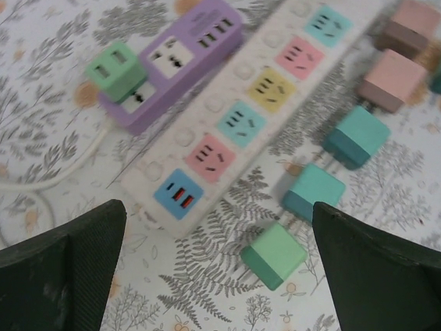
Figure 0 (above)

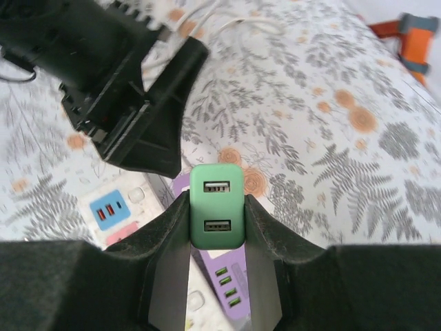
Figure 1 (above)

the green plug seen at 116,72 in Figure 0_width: 4 cm
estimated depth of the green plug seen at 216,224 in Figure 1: 12 cm
